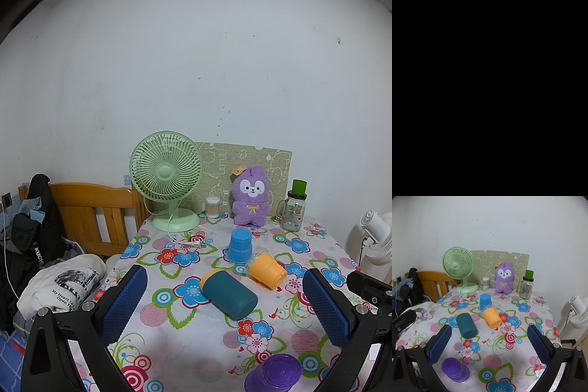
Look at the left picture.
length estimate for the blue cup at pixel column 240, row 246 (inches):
3.7
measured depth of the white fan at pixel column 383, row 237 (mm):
648
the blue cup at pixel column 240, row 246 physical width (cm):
6.2
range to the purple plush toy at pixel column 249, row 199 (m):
0.667
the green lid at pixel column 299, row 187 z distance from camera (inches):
24.2
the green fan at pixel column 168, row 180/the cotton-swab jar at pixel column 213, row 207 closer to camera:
green fan
